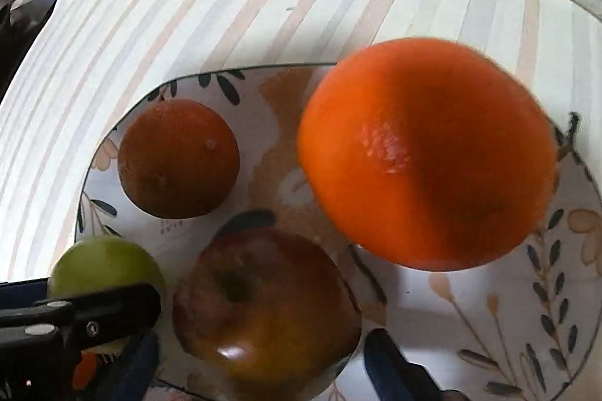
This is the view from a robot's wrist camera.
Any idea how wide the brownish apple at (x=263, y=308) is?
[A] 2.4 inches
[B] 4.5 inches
A
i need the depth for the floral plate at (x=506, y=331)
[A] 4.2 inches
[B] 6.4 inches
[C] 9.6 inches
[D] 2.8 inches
A
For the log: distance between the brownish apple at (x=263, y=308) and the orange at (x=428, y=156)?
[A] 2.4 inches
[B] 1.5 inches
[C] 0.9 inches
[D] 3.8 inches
A
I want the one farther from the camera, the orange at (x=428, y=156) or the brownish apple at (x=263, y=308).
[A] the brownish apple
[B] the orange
A
